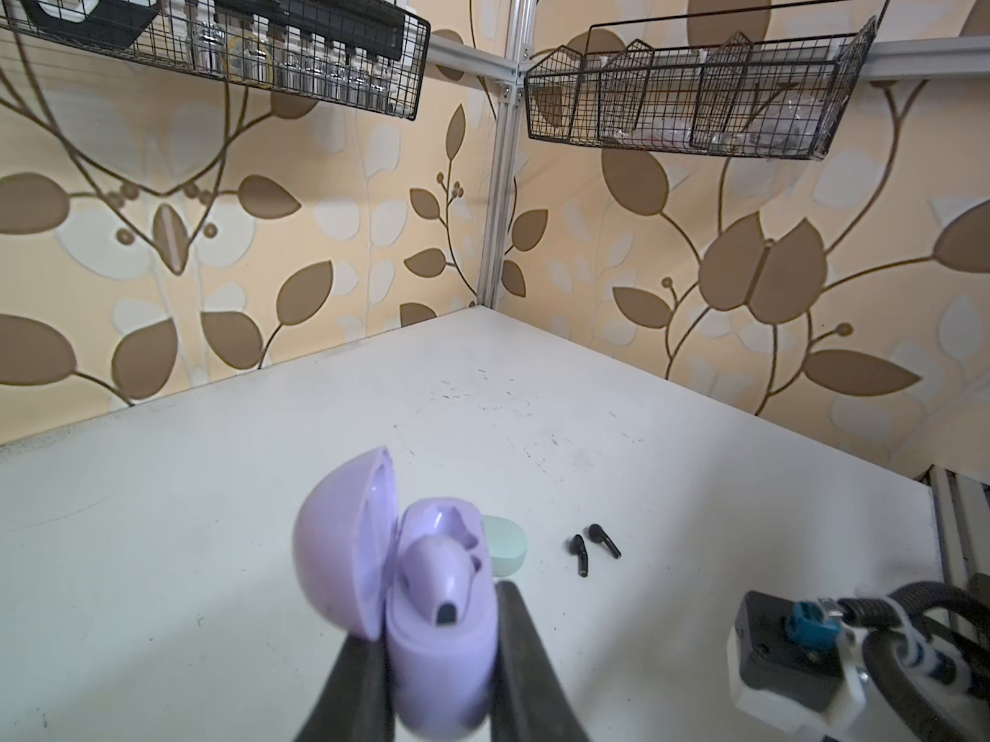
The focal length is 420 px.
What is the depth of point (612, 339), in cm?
78.6
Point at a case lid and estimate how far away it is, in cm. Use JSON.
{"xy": [347, 520], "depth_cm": 7.6}
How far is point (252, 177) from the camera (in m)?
0.533
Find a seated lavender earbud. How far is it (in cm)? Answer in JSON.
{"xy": [434, 564], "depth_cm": 7.1}
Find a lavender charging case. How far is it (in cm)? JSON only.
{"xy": [401, 582], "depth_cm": 7.6}
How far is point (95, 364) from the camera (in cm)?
48.3
